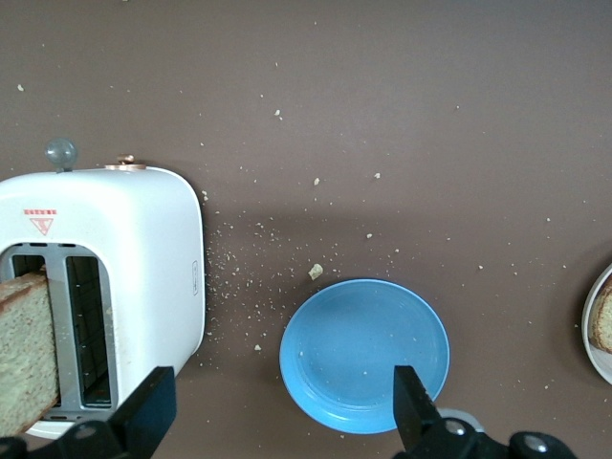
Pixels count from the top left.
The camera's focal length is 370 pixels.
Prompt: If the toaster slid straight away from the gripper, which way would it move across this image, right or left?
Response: Left

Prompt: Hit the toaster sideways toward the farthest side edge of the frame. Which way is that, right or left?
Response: Right

